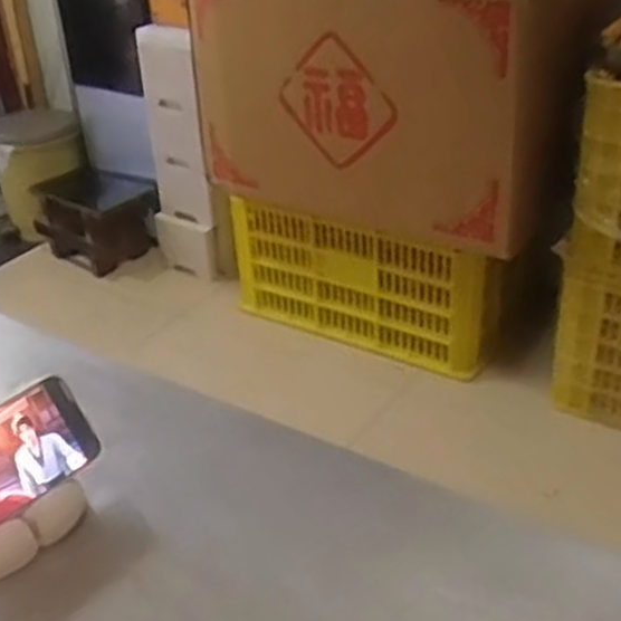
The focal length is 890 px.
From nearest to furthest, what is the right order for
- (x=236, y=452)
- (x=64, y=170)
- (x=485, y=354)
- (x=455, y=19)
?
1. (x=236, y=452)
2. (x=455, y=19)
3. (x=485, y=354)
4. (x=64, y=170)

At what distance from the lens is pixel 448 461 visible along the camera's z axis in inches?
75.50

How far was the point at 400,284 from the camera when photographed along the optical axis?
1.973 meters

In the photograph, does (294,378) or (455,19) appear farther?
(294,378)

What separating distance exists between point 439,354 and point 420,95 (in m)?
0.606

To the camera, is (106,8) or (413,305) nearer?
(413,305)

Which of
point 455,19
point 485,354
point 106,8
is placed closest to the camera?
point 455,19

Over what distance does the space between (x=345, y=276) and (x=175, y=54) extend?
735mm

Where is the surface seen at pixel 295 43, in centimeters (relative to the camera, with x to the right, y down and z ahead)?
(-3.0, -53.2, 175.7)

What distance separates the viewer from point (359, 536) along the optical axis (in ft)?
2.118

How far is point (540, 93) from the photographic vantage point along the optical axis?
5.256 ft

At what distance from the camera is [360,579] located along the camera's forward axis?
614mm

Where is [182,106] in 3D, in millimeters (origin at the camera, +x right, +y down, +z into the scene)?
(-331, -527, 2282)

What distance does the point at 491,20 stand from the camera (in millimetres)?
1539

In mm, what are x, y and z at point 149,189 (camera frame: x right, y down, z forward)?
(-446, -335, 2441)

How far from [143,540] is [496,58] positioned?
1.203 meters

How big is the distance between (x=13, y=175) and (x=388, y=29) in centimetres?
131.9

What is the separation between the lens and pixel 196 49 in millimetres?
1915

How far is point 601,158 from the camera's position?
1.640m

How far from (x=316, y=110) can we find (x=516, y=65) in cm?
42.0

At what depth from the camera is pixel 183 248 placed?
244.0 cm

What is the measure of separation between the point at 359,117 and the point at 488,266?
402mm

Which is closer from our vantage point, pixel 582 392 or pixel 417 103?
pixel 417 103
